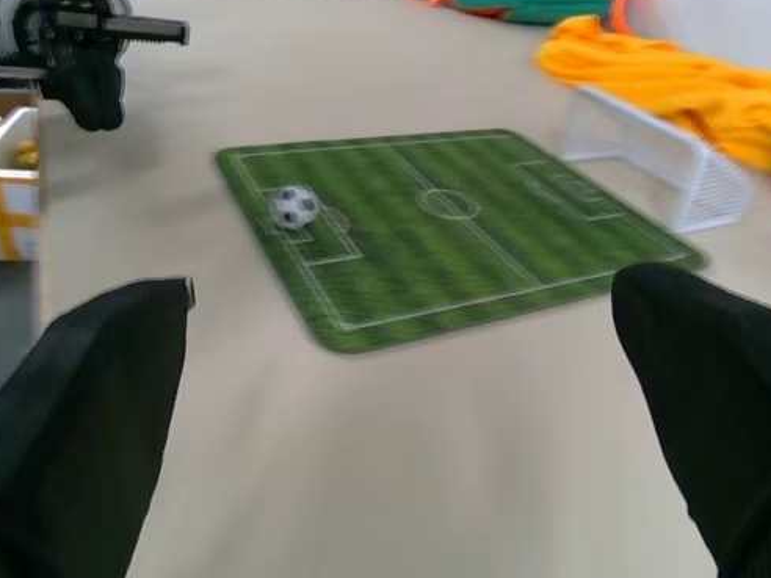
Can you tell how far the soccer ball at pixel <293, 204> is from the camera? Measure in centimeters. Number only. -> 32.4
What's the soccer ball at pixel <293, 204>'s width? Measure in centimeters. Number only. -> 2.5
